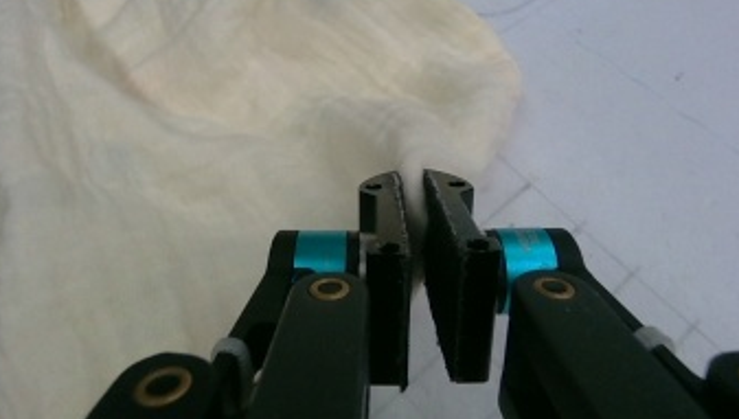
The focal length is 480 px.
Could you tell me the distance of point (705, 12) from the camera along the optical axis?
0.587 feet

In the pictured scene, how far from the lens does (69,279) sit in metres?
0.127

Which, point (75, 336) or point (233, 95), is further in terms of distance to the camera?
point (233, 95)

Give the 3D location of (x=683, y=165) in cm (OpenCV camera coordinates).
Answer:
(9.9, -1.4, 15.1)

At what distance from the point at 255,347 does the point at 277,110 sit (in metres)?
0.110

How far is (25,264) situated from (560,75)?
177mm

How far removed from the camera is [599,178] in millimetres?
150

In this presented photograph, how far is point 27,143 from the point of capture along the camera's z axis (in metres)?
0.152

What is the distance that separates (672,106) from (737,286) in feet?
0.205

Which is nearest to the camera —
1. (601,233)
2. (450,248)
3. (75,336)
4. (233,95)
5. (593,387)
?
(593,387)

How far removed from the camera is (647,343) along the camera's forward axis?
0.209ft

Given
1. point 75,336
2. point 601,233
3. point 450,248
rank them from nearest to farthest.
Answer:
1. point 450,248
2. point 75,336
3. point 601,233

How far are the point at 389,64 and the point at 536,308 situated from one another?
0.401ft

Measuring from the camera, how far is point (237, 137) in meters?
0.158

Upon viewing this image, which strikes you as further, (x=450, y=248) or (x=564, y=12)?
(x=564, y=12)

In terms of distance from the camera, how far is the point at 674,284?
135 mm

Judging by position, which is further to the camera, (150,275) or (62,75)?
(62,75)

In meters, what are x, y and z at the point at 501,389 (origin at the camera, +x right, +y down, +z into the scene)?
(0.021, 0.028, 0.076)

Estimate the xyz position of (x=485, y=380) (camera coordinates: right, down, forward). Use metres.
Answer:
(0.020, 0.030, 0.084)

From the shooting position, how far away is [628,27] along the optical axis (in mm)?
177

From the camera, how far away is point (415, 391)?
0.412 feet

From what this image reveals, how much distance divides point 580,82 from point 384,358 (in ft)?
0.433

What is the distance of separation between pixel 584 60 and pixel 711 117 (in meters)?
0.045
